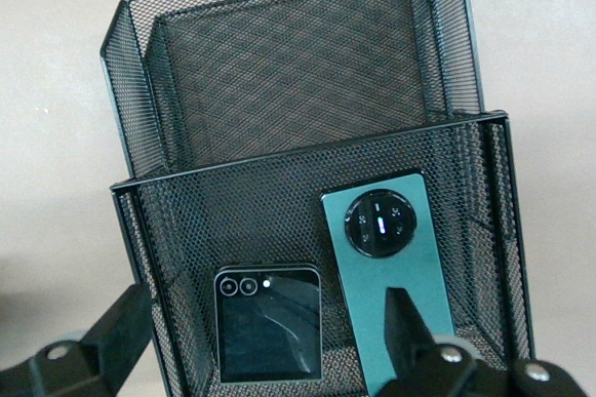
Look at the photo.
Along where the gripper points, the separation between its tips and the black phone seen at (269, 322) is 105 mm.
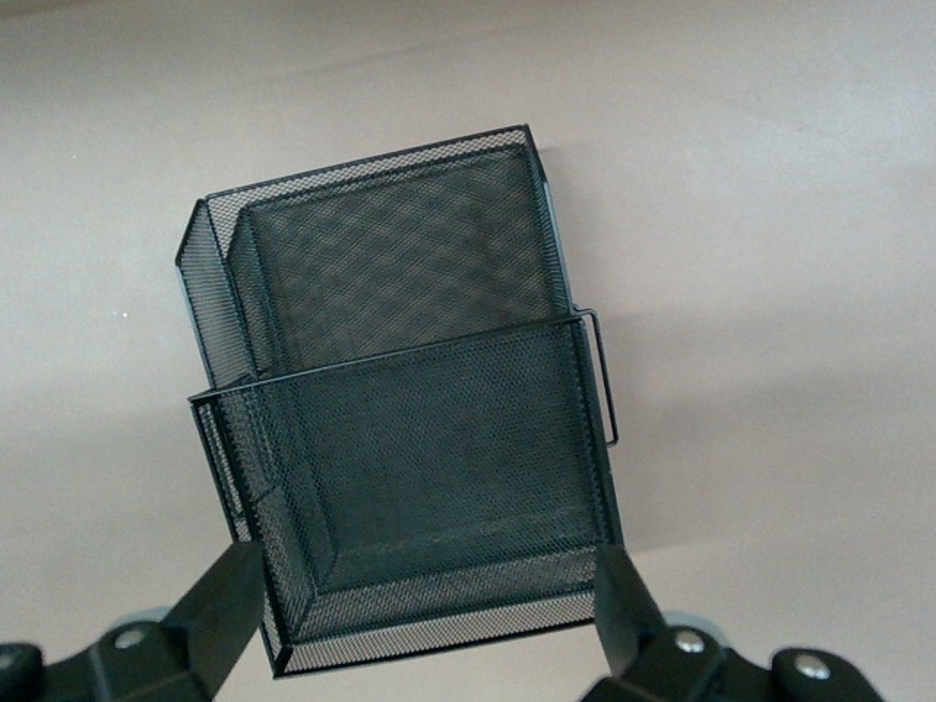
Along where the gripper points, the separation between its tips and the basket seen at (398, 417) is 335 mm.
